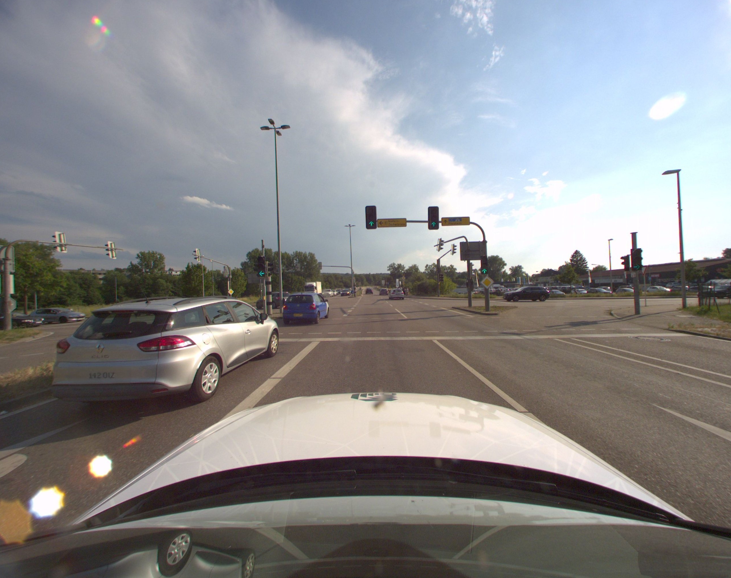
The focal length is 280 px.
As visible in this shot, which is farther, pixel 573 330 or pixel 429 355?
pixel 573 330

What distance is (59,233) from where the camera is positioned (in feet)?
63.5

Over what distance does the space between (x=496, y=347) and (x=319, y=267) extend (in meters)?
44.7

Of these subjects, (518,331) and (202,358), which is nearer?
(202,358)

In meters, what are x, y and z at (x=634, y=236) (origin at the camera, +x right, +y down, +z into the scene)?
(13.76, -2.66, 13.92)

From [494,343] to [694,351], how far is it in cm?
411

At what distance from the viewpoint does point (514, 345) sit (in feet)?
23.7

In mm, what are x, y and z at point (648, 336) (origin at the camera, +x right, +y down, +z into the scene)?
(8306, 1371, 7996)

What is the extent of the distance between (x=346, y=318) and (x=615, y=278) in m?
89.7

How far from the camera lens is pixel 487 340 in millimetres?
8053

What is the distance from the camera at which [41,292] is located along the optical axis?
122ft

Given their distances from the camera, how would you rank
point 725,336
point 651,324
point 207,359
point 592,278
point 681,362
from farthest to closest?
point 592,278
point 651,324
point 725,336
point 681,362
point 207,359

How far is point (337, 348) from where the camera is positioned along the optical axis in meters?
7.22

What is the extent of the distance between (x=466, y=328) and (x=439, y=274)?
31.2m

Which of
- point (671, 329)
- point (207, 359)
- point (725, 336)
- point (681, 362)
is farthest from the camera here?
point (671, 329)

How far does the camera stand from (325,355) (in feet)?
21.3

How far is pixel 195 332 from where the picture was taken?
3869 mm

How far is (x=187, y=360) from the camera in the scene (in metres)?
3.53

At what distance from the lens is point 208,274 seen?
2303 inches

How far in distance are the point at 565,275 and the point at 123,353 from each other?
48.1 meters

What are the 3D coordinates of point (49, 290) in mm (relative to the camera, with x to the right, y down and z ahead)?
(-41874, 219, 37515)

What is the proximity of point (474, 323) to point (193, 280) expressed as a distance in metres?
57.8

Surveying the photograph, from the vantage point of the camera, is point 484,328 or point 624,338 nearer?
point 624,338
